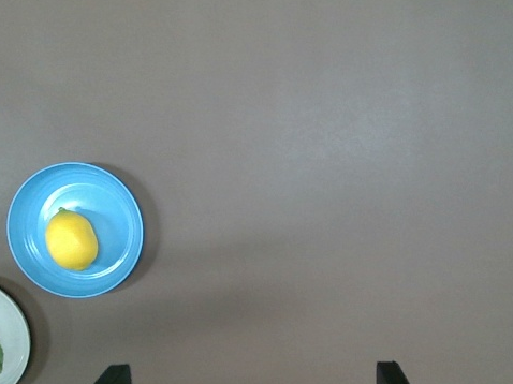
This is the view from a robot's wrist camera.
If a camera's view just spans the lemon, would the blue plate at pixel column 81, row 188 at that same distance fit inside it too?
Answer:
No
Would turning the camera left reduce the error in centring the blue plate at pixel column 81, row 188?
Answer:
Yes
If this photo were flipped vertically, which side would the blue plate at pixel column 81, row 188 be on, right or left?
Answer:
Left
